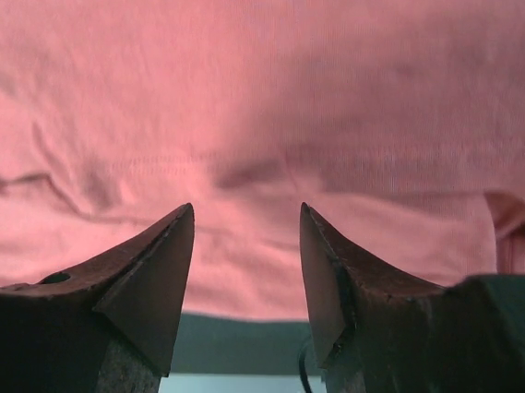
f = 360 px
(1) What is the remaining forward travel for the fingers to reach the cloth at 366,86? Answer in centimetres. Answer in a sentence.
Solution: Moving straight along its axis, the tool tip reaches the level of the cloth at 366,86 after 3 centimetres.
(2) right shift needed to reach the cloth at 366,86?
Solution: yes
